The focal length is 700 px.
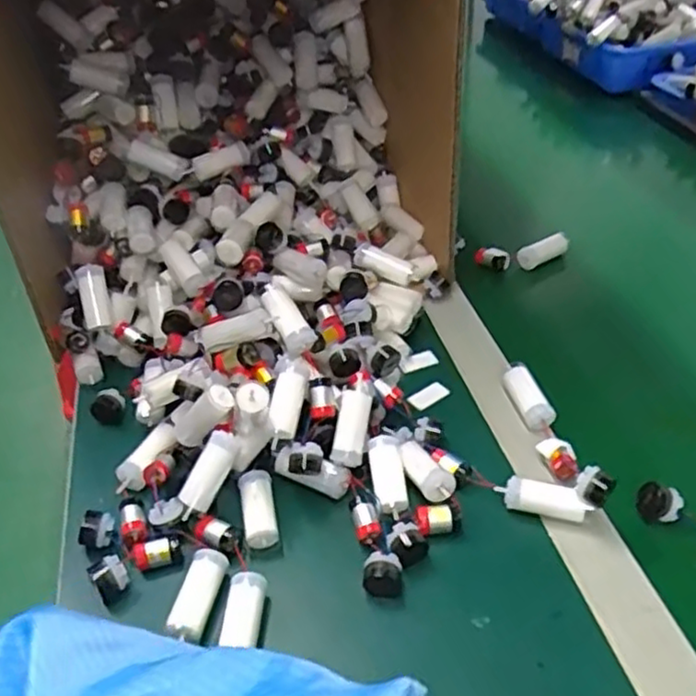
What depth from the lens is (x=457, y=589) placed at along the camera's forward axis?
0.407 meters

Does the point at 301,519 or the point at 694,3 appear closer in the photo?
the point at 301,519

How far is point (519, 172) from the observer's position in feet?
3.711

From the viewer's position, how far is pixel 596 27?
96.7 centimetres

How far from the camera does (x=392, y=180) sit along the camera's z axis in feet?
2.224

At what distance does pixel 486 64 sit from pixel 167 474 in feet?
3.849

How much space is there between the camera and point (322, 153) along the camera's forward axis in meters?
0.649

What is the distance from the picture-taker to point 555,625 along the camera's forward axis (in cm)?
39.4

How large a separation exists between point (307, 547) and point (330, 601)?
0.136 feet

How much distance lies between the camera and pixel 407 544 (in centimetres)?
42.0

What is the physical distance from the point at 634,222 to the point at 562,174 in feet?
0.441

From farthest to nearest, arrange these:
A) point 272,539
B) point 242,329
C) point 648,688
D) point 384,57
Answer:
point 384,57 → point 242,329 → point 272,539 → point 648,688

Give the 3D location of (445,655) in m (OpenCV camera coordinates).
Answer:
(0.053, 0.167, 0.381)

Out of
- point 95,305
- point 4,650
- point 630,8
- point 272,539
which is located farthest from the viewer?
point 630,8

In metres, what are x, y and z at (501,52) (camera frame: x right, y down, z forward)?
(0.286, -0.552, 1.311)

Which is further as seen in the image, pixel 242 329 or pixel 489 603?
pixel 242 329

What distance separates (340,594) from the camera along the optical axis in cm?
40.9

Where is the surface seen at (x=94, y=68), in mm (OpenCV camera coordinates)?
(-219, -241, 608)

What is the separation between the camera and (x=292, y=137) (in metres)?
0.655

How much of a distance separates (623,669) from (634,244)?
2.451 ft

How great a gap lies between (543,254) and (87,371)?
41.9cm

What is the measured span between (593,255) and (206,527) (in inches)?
31.41

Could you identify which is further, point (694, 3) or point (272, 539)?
point (694, 3)
